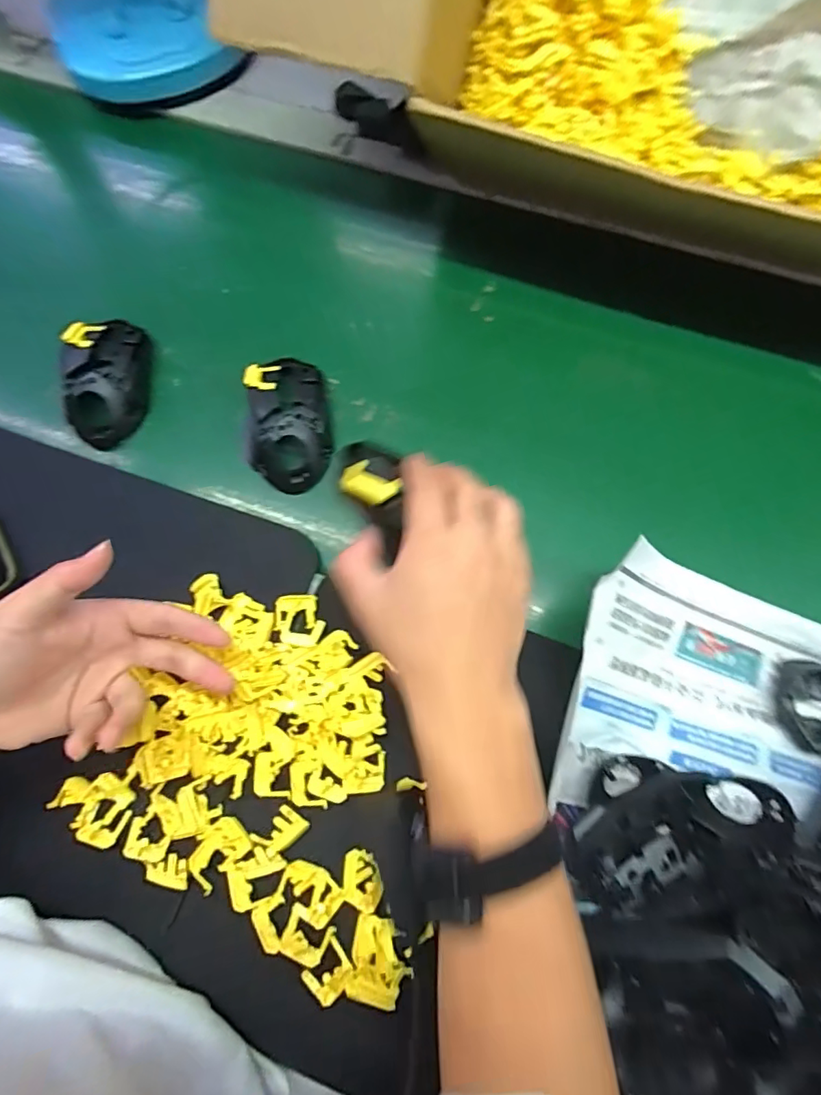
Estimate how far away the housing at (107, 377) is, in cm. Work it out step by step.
Edges: (107, 320), (107, 451)
Physical span ≈ 11.0 cm
Span in the image = 451 − 320 = 131 px
Focal length ≈ 520 px
Depth = focal length × physical span / span in the image = 520 × 11.0 / 131 = 43.7 cm
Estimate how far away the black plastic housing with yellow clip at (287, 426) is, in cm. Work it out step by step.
Edges: (283, 358), (294, 495)
Physical span ≈ 11.2 cm
Span in the image = √((294 − 283)² + (495 − 358)²) = 137 px
Depth = focal length × physical span / span in the image = 520 × 11.2 / 137 = 42.5 cm
